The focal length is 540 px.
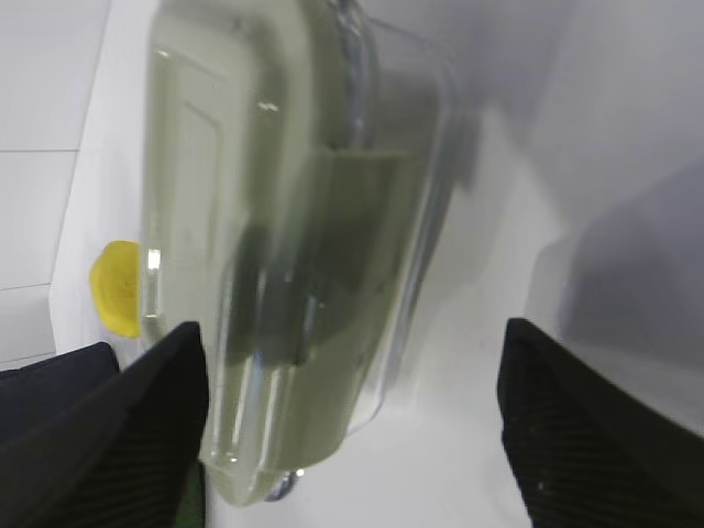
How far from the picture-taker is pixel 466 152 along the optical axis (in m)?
0.14

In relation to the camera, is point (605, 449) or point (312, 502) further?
point (312, 502)

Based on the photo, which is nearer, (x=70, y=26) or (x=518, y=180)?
(x=518, y=180)

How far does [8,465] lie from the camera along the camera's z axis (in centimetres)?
6.7

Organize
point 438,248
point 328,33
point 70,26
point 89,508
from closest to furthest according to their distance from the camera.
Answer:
1. point 89,508
2. point 328,33
3. point 438,248
4. point 70,26

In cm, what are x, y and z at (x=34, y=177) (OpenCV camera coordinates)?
(-36.9, -7.7, 62.8)

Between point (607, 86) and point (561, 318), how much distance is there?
0.05m

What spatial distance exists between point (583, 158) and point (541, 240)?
0.02 metres

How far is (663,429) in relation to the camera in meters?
0.08

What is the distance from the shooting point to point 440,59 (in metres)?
0.15

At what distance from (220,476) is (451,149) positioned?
4.42 inches

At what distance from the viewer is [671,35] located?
10.1 centimetres

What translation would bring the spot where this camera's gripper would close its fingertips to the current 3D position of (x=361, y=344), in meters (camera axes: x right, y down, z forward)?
(0.003, 0.000, 0.012)

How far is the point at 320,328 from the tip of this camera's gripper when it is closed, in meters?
0.009

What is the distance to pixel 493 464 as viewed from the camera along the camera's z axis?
14.7 centimetres

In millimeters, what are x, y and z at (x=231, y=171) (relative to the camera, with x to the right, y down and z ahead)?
(-29, -17, 126)

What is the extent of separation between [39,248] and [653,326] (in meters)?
0.86

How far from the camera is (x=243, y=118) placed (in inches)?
4.69

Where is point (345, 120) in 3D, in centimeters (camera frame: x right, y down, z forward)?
(-0.2, -2.4, 10.4)

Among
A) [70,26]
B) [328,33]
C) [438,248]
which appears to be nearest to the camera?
[328,33]

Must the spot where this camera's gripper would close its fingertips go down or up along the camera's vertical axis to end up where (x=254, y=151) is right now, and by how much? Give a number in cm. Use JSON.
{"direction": "up", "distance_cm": 4.6}

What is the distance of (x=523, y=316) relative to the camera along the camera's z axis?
13.4 cm

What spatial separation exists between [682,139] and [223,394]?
0.12 m

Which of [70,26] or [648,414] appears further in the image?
[70,26]

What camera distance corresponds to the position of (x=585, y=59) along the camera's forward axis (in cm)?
11.5

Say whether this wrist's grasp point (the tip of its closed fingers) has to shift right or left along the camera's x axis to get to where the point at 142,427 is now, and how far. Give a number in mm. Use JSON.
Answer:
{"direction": "left", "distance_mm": 33}
